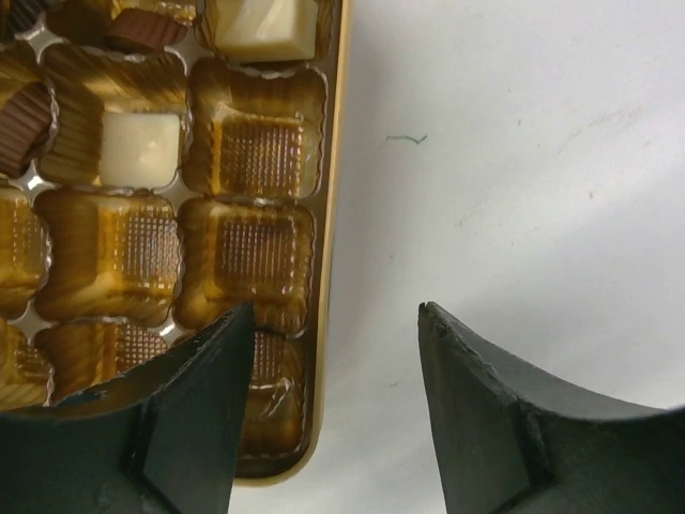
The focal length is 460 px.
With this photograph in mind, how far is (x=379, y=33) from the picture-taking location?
0.193 metres

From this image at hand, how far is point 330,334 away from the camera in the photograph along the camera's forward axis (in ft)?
0.657

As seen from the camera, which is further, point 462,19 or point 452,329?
point 462,19

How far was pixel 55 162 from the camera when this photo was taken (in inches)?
5.77

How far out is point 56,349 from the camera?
0.482ft

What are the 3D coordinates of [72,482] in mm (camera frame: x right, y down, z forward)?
(-32, 26, 54)

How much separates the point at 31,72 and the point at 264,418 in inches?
5.84

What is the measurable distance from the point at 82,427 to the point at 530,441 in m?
0.055

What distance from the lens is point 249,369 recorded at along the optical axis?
136 mm

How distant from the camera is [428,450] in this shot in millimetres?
205

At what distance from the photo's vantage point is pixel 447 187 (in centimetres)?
19.8

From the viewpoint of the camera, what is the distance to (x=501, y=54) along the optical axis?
195 mm

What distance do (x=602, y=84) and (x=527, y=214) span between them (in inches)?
2.52

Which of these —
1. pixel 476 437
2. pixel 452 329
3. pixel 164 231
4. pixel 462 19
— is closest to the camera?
pixel 476 437

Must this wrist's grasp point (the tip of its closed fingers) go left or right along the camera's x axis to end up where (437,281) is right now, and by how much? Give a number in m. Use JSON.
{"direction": "right", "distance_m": 0.043}

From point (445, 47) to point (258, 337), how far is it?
0.143m

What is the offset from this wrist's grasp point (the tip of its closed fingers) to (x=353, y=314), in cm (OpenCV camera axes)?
(0.7, 0.7, 5.1)

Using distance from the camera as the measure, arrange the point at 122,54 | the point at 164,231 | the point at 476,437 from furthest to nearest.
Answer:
the point at 164,231 → the point at 122,54 → the point at 476,437

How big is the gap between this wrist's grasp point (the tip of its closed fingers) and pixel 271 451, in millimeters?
54

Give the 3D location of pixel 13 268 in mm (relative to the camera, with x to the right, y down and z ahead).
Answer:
(-132, 5, 183)

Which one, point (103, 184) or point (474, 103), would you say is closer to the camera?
point (103, 184)

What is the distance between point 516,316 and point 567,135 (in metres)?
0.081

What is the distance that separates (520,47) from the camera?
0.641 ft

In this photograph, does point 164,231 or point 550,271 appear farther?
point 550,271

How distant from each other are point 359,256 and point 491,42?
4.18 inches

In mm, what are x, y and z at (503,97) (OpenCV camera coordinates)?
(68, -68, 197)

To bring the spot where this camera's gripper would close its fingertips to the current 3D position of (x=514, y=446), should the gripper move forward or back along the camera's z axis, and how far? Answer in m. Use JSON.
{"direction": "back", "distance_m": 0.082}
